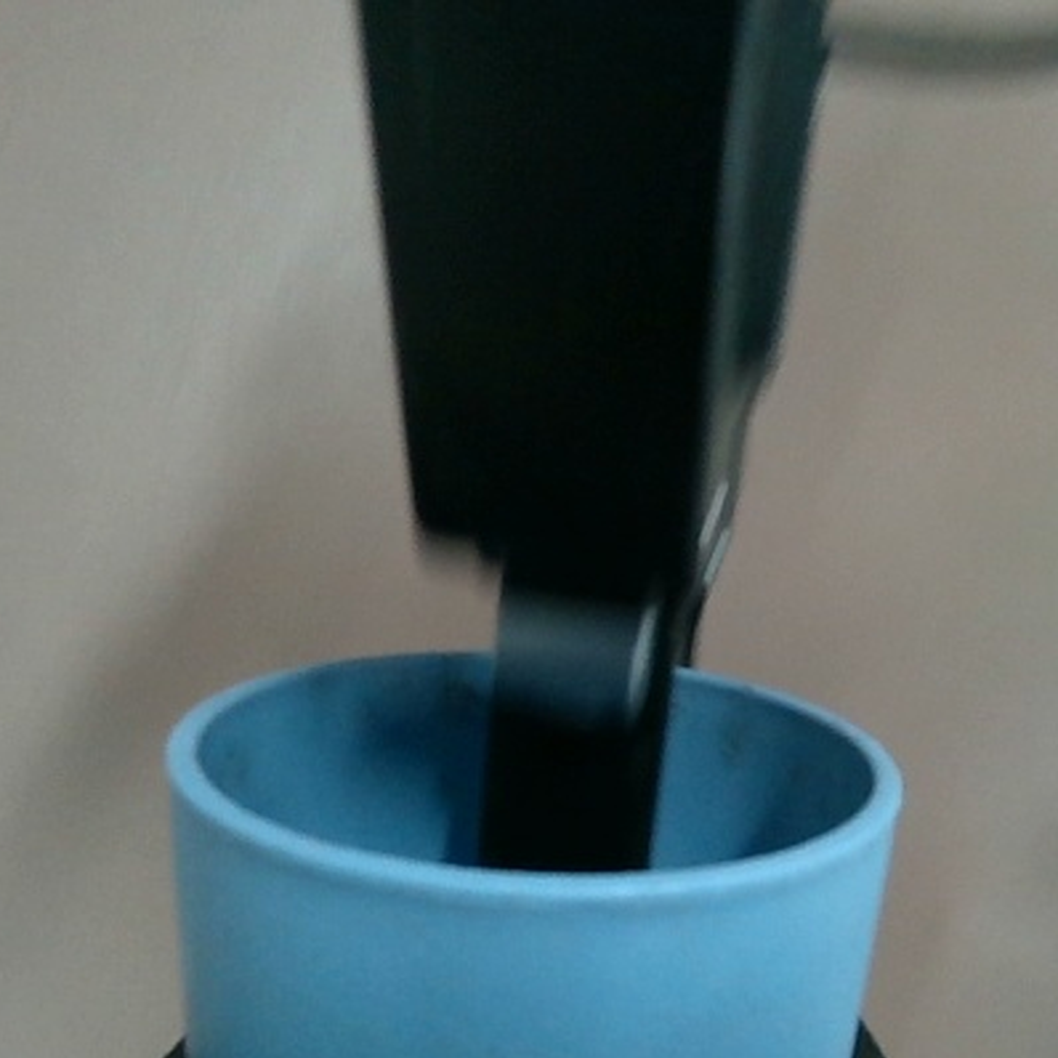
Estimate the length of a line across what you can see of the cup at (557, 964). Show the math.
True span ≈ 7.5 cm
Edge pixels: (184, 964), (867, 964)
Span in pixels = 867 - 184 = 683 px
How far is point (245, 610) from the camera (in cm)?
45.0
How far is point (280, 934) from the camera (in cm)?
9.6
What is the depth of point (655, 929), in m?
0.094
